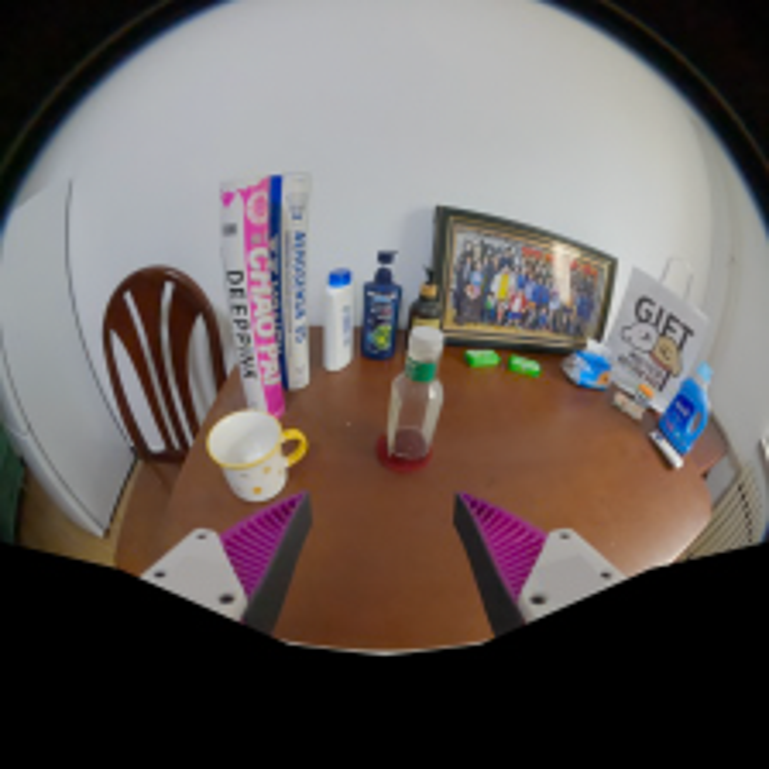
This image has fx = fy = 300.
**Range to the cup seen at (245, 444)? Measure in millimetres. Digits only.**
388

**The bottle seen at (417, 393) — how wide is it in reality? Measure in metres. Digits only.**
0.059

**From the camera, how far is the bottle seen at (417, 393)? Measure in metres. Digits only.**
0.357

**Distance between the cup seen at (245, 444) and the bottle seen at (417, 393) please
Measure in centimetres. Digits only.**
25.1

